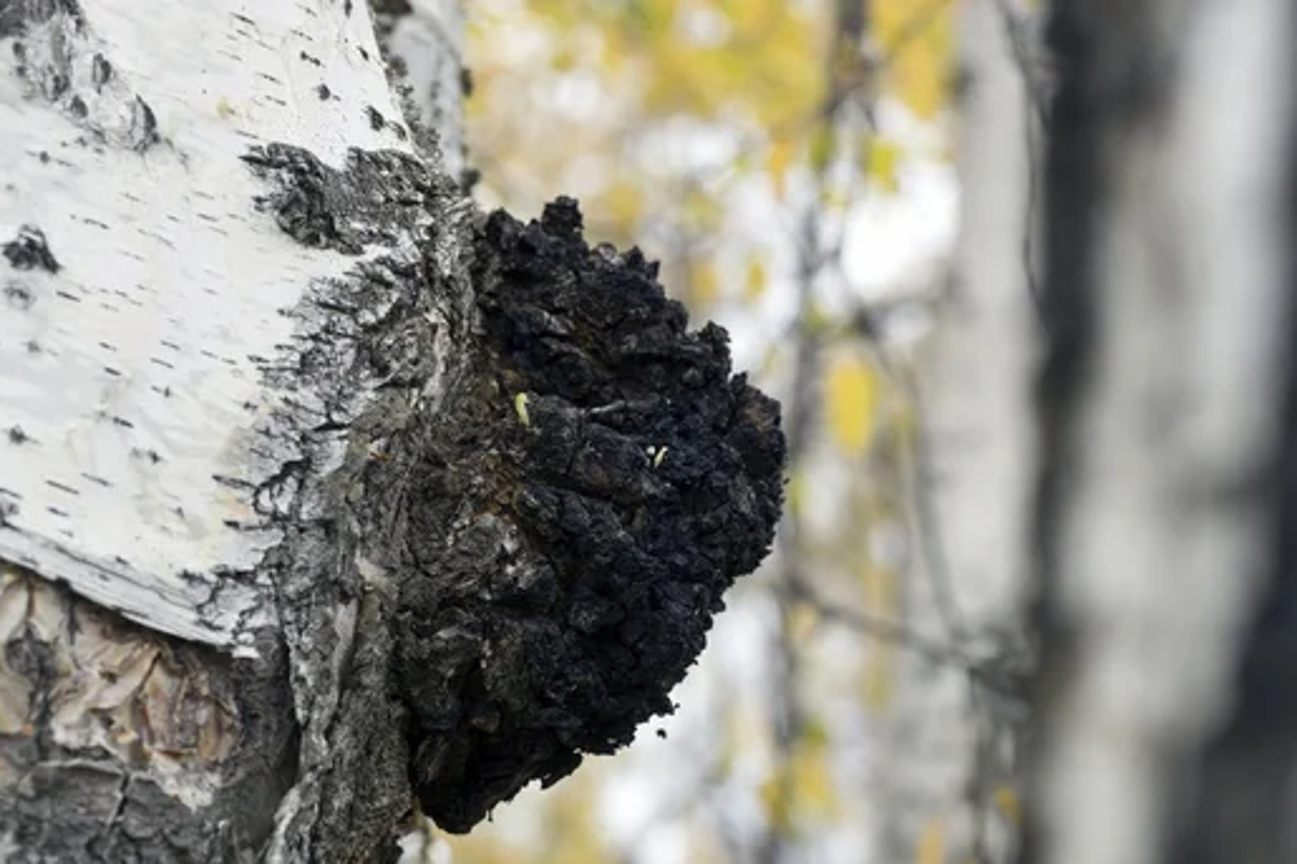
Operator: Is the dark knot on bark at (572, 517) at a shallower depth than the spot at (1197, 278)?
Robot: yes
Operator: Compute the depth difference, the spot at (1074, 709) minus the spot at (270, 537). Tell me briefly.
Robot: It's 406 millimeters farther away.
Operator: How far away from the viewer does the spot at (187, 49) sit? Tell me briefly.
Robot: Depth: 800 millimeters.
